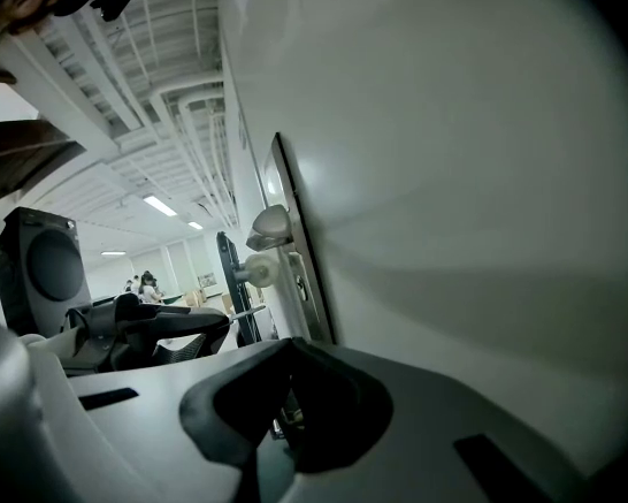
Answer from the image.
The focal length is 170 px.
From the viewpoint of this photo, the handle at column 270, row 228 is 100 mm away.
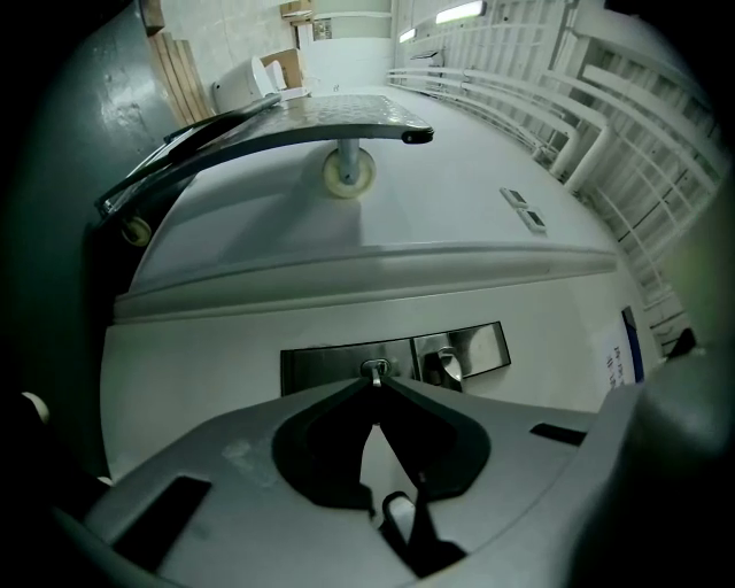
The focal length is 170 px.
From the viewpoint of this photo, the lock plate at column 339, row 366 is 205 mm away.
